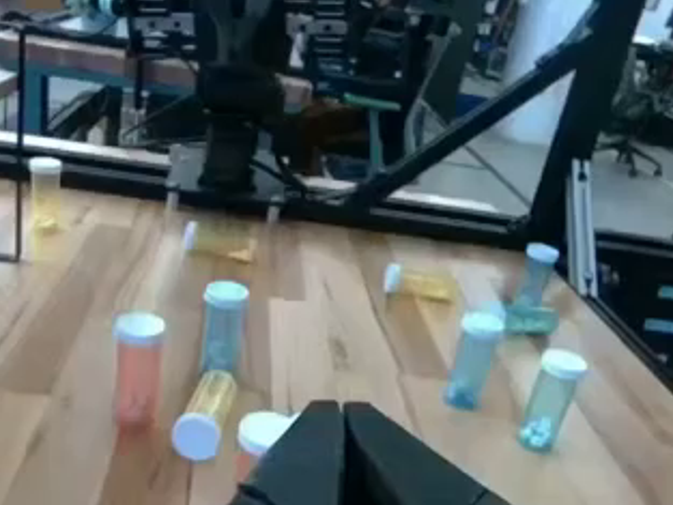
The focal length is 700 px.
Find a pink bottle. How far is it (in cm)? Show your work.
Pixel: (138, 323)
Opposite edges: (139, 312), (139, 426)
Apparent size = 426 - 312 = 114 px
Real size: about 6.6 cm
Distance from the camera = focal length * real size / apparent size = 700 * 6.6 / 114 = 40.5 cm
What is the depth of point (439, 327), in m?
0.567
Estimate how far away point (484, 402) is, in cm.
47.4
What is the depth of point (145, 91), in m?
1.623
